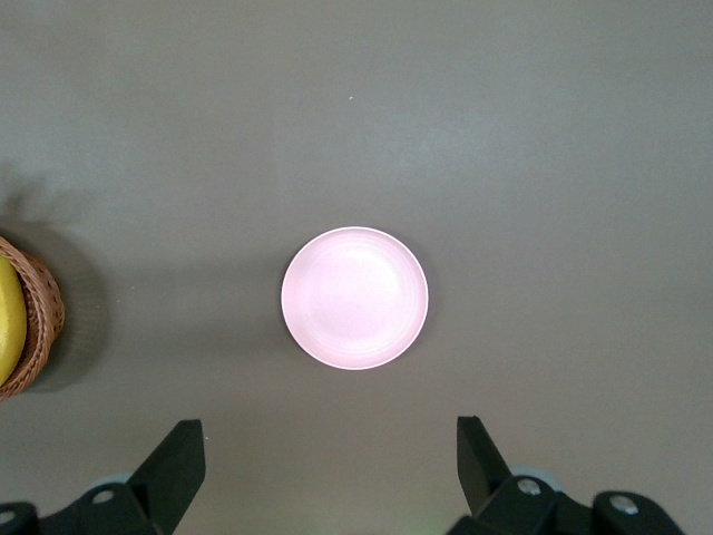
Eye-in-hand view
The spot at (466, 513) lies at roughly 656 millimetres from the camera.
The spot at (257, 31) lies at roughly 551 millimetres from the camera.
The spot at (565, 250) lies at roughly 592 millimetres from the camera.
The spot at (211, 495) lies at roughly 655 millimetres from the camera.
